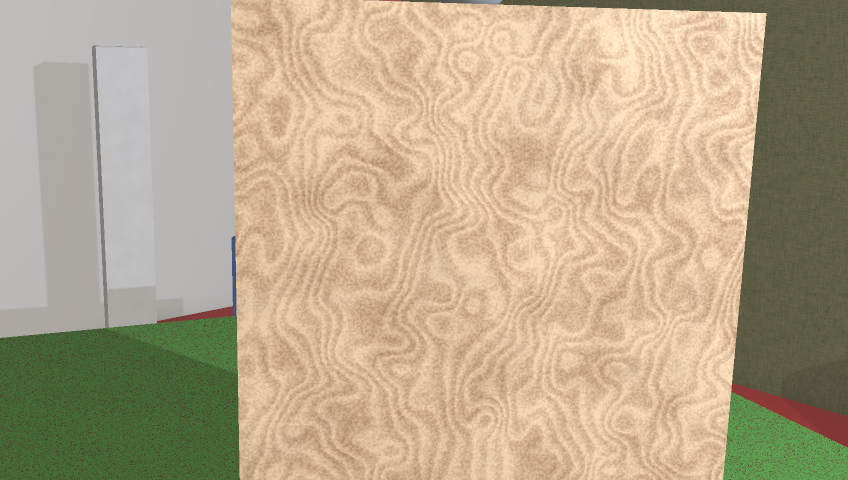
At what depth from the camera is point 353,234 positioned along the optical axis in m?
0.543

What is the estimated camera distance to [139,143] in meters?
2.905

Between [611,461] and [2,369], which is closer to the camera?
[611,461]

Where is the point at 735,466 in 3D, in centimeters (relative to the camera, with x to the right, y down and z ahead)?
(31.6, 23.0, 94.5)

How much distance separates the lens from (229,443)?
972mm

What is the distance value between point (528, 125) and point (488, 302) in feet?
0.359

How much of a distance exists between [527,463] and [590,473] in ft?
0.144

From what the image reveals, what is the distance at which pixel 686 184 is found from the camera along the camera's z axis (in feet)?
1.883

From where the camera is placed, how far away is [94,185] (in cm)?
355.6

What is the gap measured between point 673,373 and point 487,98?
0.710 ft

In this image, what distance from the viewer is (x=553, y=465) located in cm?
59.7

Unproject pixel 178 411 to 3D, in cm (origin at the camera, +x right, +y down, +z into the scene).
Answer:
(-27.8, 19.4, 105.4)

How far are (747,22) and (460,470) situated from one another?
326mm

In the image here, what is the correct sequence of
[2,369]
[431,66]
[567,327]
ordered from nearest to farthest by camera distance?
[431,66], [567,327], [2,369]

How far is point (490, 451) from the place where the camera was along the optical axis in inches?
23.10

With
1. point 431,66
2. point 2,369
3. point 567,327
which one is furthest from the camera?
point 2,369

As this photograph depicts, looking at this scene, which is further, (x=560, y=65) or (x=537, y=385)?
(x=537, y=385)

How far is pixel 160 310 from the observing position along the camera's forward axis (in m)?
3.838

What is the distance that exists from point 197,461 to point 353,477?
406 mm

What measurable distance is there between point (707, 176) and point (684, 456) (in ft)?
0.608

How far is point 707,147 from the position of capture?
0.571 metres

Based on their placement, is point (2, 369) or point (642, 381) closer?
point (642, 381)

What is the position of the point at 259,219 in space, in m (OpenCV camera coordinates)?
(-0.094, -0.012, 0.531)
